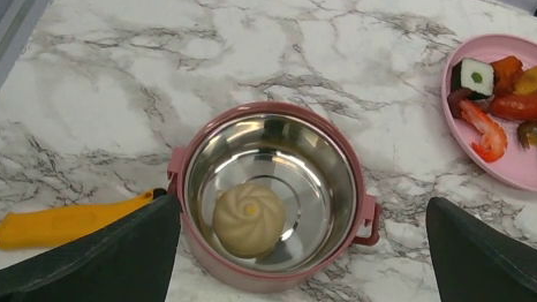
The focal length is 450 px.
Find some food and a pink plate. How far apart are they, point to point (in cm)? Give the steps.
Food: pixel (248, 217), depth ≈ 35.4 cm
Pink plate: pixel (517, 168), depth ≈ 48.3 cm
Gap across the image ≈ 27.0 cm
Depth gap = 48.3 - 35.4 = 12.9 cm
Distance = √(gap across the image² + depth gap²) = √(27.0² + 12.9²) = 29.9 cm
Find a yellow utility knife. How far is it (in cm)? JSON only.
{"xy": [57, 226], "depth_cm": 34.3}
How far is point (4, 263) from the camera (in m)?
0.339
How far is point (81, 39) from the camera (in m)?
0.435
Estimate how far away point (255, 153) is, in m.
0.407
